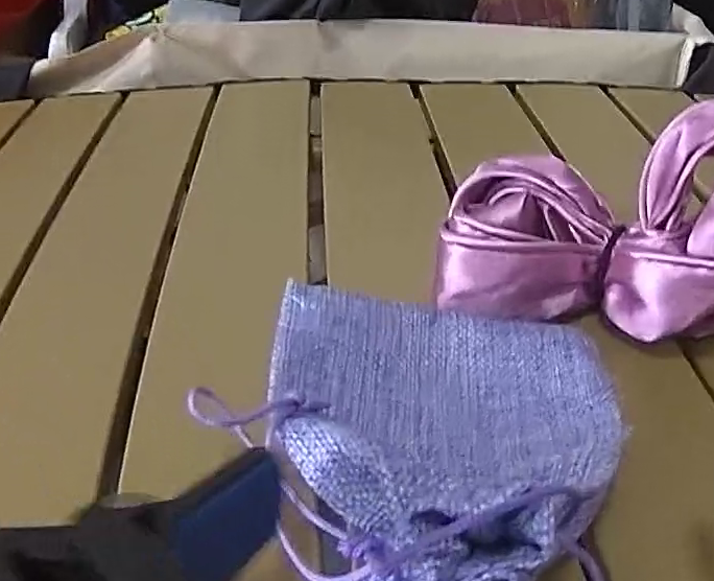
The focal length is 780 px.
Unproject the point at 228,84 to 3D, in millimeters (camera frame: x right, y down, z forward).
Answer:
(-82, -125, 468)

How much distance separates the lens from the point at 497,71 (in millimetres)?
501

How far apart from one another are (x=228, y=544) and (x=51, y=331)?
0.554 feet

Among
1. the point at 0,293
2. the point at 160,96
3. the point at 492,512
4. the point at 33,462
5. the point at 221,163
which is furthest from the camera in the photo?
the point at 160,96

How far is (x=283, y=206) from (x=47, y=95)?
268 millimetres

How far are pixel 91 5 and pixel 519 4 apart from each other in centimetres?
35.0

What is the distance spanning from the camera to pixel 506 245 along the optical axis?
0.240m

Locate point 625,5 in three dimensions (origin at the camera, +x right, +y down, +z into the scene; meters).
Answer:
(0.208, -0.228, 0.565)

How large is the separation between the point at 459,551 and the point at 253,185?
235 millimetres

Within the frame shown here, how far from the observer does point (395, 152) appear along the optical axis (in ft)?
1.238

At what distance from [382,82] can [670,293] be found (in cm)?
28.4

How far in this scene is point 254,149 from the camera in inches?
14.99

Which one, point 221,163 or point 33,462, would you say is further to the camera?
point 221,163

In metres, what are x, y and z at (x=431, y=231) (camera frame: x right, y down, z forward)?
(0.030, -0.024, 0.312)

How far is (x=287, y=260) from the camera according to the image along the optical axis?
294mm

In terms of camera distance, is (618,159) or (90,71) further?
(90,71)

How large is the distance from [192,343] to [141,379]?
0.023 metres

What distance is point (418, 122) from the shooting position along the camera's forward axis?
1.344 ft

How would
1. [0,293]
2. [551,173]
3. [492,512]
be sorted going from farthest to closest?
[0,293] → [551,173] → [492,512]

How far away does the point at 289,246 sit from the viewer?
0.304 meters

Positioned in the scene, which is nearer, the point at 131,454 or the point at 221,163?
the point at 131,454

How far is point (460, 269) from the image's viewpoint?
24.6 cm

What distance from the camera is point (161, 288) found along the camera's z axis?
282mm
